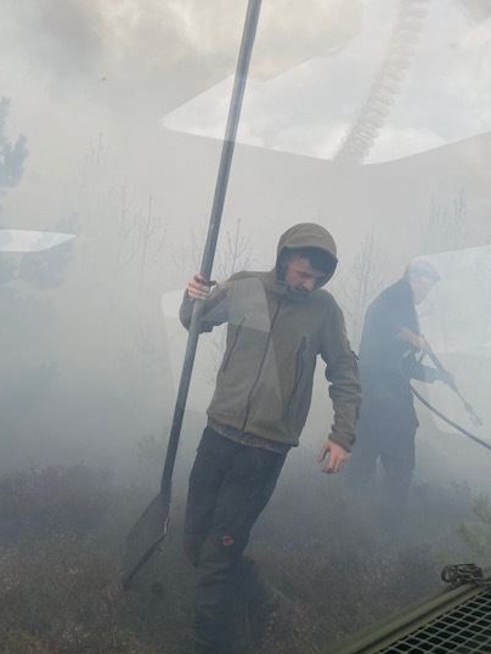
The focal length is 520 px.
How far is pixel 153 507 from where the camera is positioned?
3998 millimetres

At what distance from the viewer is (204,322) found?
382 centimetres

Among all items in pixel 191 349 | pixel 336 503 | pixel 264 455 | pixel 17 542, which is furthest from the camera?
pixel 336 503

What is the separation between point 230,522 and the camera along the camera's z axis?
3.17m

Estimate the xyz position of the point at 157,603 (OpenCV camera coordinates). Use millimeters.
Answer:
(-608, 1914, 3687)

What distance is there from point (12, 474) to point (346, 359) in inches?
177

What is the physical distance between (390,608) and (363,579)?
44cm

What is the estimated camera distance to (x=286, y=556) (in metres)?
4.54

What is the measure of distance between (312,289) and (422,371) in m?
3.32

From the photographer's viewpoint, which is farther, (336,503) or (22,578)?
(336,503)

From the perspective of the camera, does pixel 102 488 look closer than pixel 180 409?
No

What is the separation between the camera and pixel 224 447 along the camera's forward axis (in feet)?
10.7

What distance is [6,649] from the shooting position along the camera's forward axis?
2896 mm

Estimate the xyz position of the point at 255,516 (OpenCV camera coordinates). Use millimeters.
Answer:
(65, 1166, 3260)

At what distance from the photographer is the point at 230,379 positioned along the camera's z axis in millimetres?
3365

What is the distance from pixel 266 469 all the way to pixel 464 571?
1616 mm

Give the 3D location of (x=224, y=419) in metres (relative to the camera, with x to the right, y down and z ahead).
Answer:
(-0.13, 0.58, 3.25)

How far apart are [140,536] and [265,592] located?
0.99 meters

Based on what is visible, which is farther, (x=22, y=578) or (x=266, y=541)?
(x=266, y=541)

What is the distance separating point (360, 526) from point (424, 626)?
4.52 metres

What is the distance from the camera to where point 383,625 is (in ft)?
4.72

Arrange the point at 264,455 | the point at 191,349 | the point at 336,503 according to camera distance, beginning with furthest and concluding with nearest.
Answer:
the point at 336,503 → the point at 191,349 → the point at 264,455

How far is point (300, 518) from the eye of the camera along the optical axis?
18.9ft
